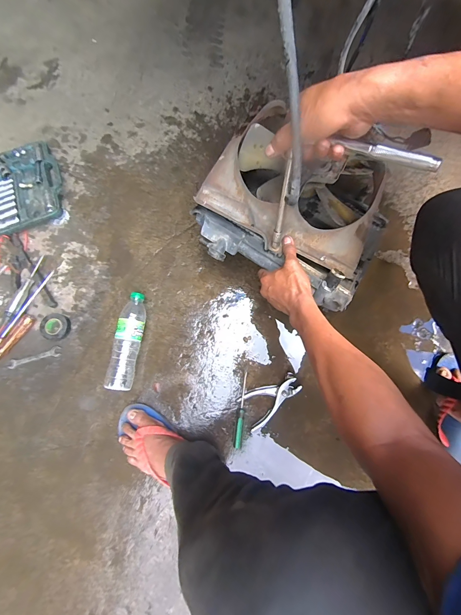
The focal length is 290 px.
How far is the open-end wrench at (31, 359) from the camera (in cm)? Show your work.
Opposite edges: (7, 366), (61, 350)
Actual size parallel to the image plane ≈ 13.4 cm
Apparent size = √((61 − 7)² + (366 − 350)²) = 56 px
Depth = focal length × actual size / apparent size = 290 × 13.4 / 56 = 69.4 cm
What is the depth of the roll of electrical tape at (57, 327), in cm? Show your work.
Opposite edges: (39, 327), (71, 327)
Actual size parallel to the image plane ≈ 7.7 cm
Apparent size = 71 − 39 = 32 px
Depth = focal length × actual size / apparent size = 290 × 7.7 / 32 = 69.8 cm
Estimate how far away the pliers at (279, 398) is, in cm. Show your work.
Opposite edges: (250, 432), (299, 384)
Actual size parallel to the image plane ≈ 15.6 cm
Apparent size = √((299 − 250)² + (432 − 384)²) = 69 px
Depth = focal length × actual size / apparent size = 290 × 15.6 / 69 = 65.6 cm
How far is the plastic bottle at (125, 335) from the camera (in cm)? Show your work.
Opposite edges: (138, 292), (116, 391)
Actual size parallel to the image plane ≈ 23.4 cm
Apparent size = √((138 − 116)² + (391 − 292)²) = 101 px
Depth = focal length × actual size / apparent size = 290 × 23.4 / 101 = 67.2 cm
